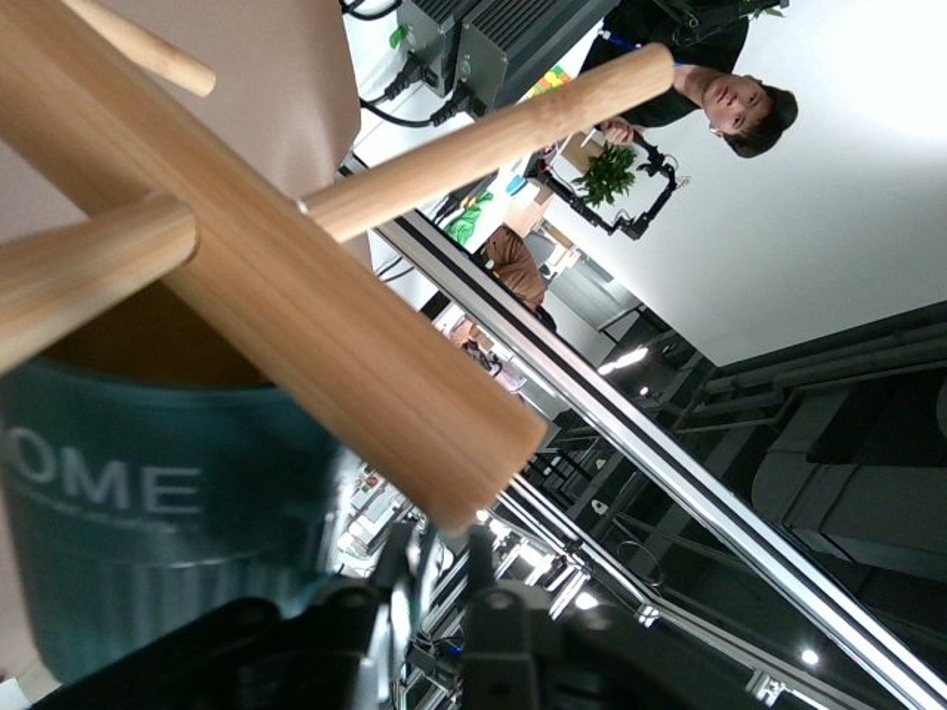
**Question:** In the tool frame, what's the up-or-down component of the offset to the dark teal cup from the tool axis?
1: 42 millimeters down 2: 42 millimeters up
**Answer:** 2

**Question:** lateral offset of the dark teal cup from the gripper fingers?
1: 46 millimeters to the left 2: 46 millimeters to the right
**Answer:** 1

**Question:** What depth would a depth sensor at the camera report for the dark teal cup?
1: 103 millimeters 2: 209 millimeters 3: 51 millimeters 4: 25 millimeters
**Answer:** 1

